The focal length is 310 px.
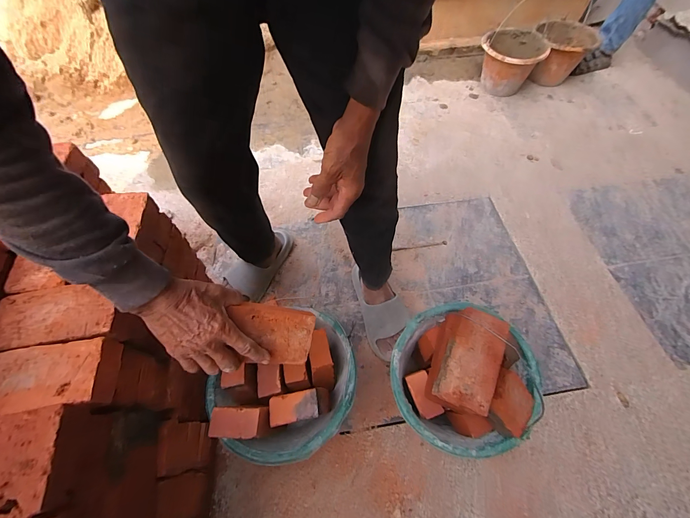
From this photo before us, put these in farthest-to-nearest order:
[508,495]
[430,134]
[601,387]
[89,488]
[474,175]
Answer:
1. [430,134]
2. [474,175]
3. [601,387]
4. [508,495]
5. [89,488]

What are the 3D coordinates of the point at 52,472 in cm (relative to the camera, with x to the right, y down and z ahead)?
(-27.1, 19.8, 28.4)

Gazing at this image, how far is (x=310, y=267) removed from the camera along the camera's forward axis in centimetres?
88.4

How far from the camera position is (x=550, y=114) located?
1.209m

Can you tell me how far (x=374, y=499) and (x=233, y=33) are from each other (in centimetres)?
80.9

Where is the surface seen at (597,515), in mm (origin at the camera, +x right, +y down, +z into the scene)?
(487, 495, 591)

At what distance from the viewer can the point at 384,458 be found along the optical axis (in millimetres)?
649

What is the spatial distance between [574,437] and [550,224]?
585 mm

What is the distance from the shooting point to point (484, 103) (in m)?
1.255

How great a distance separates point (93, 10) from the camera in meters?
1.254

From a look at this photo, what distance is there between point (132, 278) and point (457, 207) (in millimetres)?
905

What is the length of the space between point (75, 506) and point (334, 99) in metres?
0.536

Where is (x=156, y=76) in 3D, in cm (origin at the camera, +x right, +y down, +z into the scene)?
(-21.7, -21.0, 35.3)

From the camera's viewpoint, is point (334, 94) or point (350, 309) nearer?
point (334, 94)

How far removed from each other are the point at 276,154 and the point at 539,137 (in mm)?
975

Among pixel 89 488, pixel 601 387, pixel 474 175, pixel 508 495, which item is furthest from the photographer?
pixel 474 175

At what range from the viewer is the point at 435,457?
2.141 feet

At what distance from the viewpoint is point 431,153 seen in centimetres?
110.6

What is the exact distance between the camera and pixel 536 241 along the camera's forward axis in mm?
916

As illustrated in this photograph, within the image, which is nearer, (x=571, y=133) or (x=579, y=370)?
(x=579, y=370)

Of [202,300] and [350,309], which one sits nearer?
[202,300]

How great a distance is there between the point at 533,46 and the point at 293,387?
1.477 metres

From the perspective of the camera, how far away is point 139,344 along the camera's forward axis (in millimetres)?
458
